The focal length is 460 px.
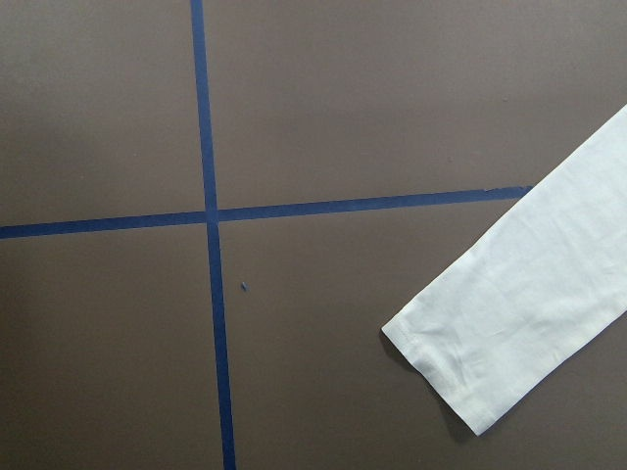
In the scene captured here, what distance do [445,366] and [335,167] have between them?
0.624ft

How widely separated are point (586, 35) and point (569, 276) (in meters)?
0.210

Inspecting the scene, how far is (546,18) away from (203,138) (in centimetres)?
31.4

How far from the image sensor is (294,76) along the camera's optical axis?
0.389 m

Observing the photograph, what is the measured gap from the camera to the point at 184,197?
1.258 ft

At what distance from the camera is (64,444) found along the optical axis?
374 millimetres

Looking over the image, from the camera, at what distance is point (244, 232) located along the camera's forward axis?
38.3 centimetres

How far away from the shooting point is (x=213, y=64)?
0.388 metres

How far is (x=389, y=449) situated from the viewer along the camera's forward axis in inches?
14.89

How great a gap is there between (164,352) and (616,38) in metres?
0.473

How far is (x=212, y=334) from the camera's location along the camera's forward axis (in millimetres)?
379

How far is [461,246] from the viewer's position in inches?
15.20

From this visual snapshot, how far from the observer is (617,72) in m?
0.394

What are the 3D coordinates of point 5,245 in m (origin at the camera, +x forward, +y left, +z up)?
(0.379, 0.258, -0.006)

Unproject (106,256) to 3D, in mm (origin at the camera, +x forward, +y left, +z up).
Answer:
(380, 173, -15)

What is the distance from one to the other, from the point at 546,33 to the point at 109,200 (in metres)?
0.400

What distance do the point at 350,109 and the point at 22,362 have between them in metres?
0.346

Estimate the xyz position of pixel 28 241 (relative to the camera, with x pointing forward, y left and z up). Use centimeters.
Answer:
(38.0, 23.8, -0.3)
